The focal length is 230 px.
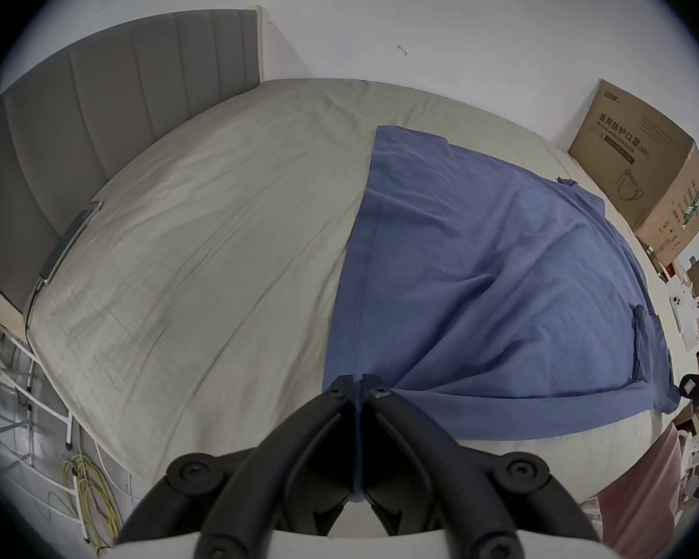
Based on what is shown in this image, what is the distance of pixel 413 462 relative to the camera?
52 mm

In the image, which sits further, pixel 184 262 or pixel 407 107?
pixel 407 107

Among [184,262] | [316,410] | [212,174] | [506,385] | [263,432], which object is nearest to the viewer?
[316,410]

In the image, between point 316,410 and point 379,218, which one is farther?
point 379,218

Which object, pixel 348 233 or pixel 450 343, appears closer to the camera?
pixel 450 343

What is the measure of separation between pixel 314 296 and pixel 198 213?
0.544ft

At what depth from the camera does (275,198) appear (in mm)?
224

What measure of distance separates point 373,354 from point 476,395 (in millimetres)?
76

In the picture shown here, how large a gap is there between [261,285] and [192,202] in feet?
0.514

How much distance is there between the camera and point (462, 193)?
0.258m

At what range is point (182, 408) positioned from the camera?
108mm

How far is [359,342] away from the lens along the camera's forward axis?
0.474ft

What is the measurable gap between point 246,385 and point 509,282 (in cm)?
21.8

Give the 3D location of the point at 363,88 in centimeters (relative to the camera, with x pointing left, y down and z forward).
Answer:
(-4.1, -62.6, 59.4)

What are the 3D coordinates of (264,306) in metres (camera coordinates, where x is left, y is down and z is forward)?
(0.060, 0.019, 0.156)

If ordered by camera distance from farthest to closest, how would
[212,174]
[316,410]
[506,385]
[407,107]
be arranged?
1. [407,107]
2. [212,174]
3. [506,385]
4. [316,410]

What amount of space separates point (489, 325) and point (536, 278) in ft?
0.299

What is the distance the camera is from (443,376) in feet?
0.445

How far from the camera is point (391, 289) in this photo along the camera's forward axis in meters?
0.169

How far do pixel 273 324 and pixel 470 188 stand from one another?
28.8 centimetres

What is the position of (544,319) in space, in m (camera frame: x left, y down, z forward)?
(-0.173, 0.035, 0.157)

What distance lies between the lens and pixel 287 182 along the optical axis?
0.242 meters

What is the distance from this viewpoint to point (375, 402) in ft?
0.266
